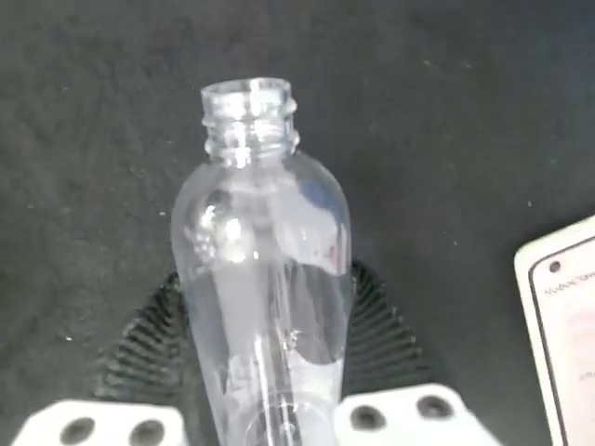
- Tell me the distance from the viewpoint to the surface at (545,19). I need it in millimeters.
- Its depth is about 156 mm.
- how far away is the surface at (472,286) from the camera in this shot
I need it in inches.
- Close to 7.0 in.
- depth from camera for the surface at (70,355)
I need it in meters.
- The surface at (70,355) sits about 0.165 m away.
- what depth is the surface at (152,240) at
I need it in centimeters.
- It's about 15.8 cm away.
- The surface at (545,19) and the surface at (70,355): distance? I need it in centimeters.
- It comes to 22.0 cm.
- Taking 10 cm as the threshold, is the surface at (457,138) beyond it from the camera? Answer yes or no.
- yes
